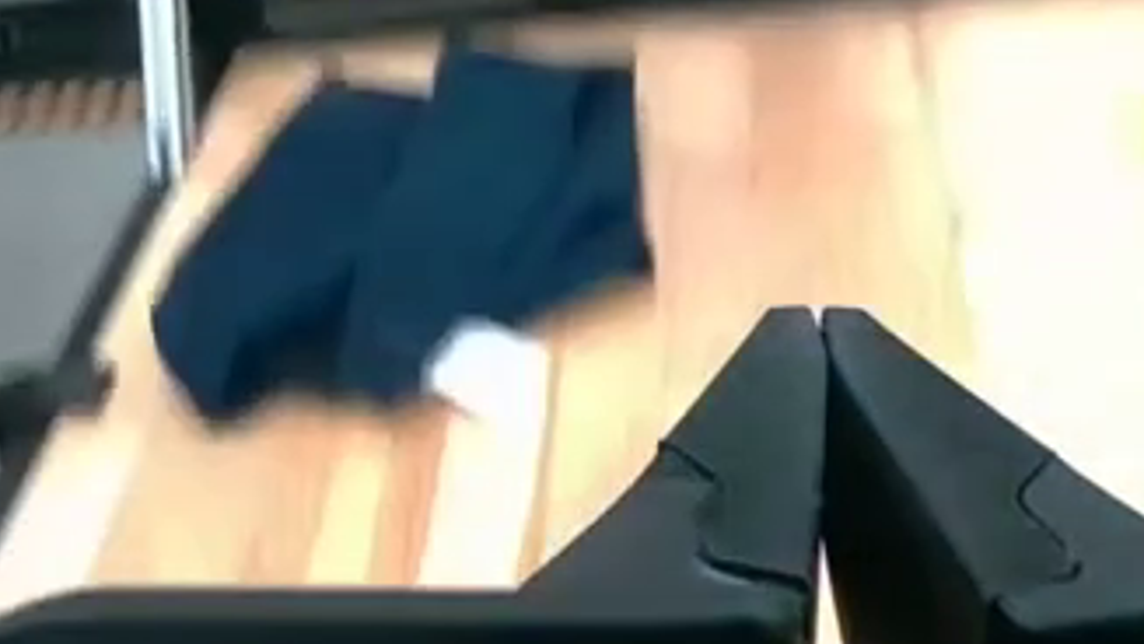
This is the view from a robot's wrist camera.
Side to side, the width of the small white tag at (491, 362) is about 2.1 inches.
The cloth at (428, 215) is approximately 9.1 inches in width.
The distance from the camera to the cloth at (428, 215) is 21.0 inches.
